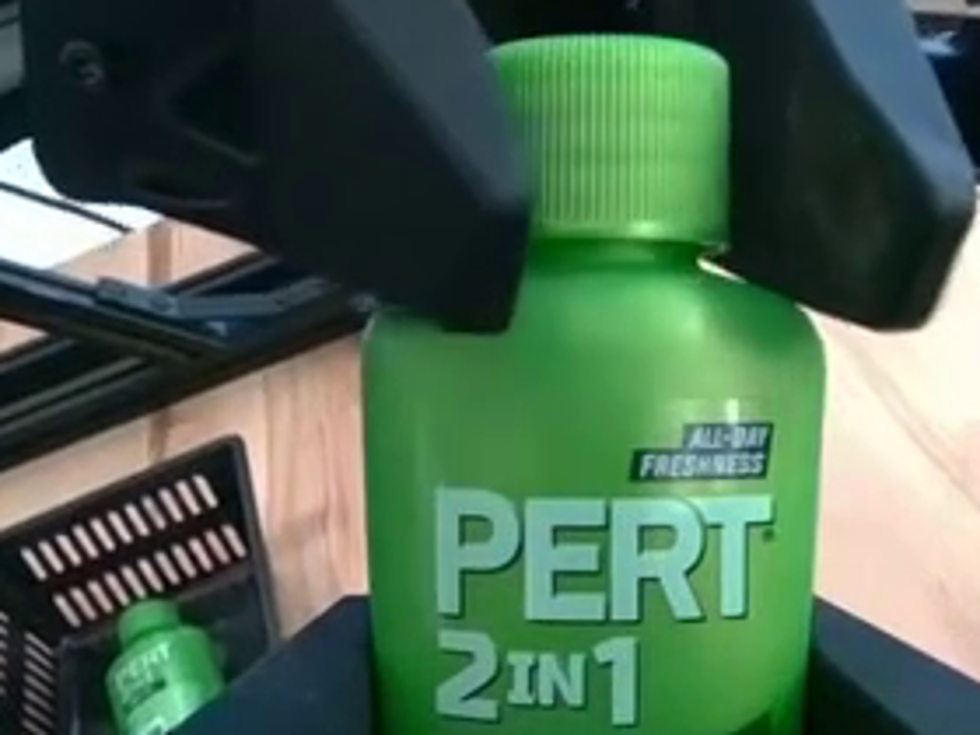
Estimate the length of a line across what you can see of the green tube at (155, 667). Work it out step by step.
Real size ≈ 3.8 cm
Opposite edges: (106, 692), (209, 640)
Size in the image = √((209 - 106)² + (692 - 640)²) = 115 px
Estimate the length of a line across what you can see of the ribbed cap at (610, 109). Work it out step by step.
Real size ≈ 1.5 cm
Opposite edges: (610, 36), (610, 236)
Size in the image = 236 - 36 = 200 px
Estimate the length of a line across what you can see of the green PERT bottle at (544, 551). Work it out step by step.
Real size ≈ 3.5 cm
Opposite edges: (369, 551), (813, 551)
Size in the image = 813 - 369 = 444 px
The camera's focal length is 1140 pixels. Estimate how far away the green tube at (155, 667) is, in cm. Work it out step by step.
Depth = focal length × real size / size in the image = 1140 × 3.8 / 115 = 37.7 cm
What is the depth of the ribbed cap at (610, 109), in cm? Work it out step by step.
Depth = focal length × real size / size in the image = 1140 × 1.5 / 200 = 8.6 cm
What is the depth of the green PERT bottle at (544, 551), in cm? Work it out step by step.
Depth = focal length × real size / size in the image = 1140 × 3.5 / 444 = 9.0 cm
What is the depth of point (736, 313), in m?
0.09
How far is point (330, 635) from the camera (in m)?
0.09
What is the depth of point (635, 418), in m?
0.08
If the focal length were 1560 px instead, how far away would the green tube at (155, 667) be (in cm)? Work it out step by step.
Depth = focal length × real size / size in the image = 1560 × 3.8 / 115 = 51.5 cm
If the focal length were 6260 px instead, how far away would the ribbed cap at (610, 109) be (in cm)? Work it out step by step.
Depth = focal length × real size / size in the image = 6260 × 1.5 / 200 = 47.0 cm
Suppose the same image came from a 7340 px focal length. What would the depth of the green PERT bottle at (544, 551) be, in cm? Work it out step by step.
Depth = focal length × real size / size in the image = 7340 × 3.5 / 444 = 57.9 cm
